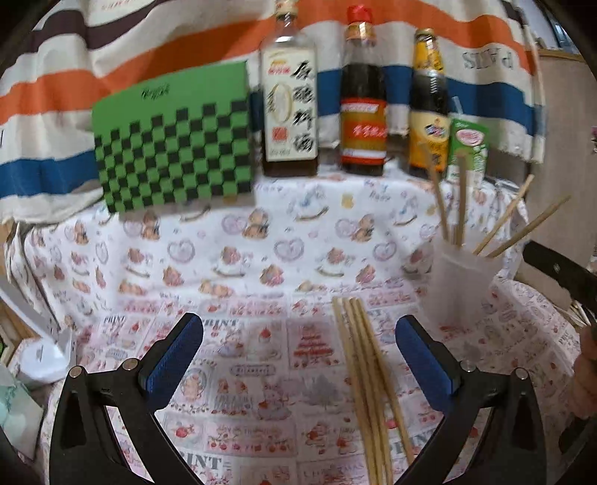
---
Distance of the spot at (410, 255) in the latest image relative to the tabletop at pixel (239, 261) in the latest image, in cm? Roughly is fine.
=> 24 cm
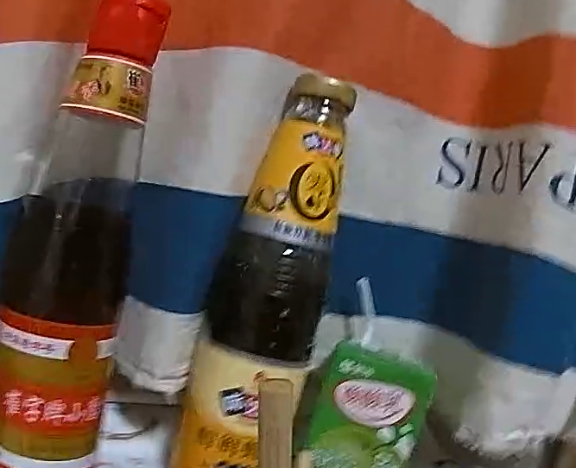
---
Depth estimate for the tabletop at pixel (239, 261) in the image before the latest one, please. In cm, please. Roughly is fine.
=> 28 cm
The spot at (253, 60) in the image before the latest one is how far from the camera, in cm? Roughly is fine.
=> 25 cm
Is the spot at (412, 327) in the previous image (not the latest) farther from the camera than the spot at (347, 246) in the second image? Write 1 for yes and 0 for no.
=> 0
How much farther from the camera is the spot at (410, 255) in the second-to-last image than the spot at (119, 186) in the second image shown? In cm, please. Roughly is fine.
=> 8 cm
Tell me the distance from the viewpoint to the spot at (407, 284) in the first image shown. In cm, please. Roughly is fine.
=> 31 cm
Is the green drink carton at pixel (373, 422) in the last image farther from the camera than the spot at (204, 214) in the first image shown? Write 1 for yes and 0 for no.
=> 1
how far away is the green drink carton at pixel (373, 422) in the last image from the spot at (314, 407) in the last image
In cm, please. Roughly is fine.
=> 4 cm
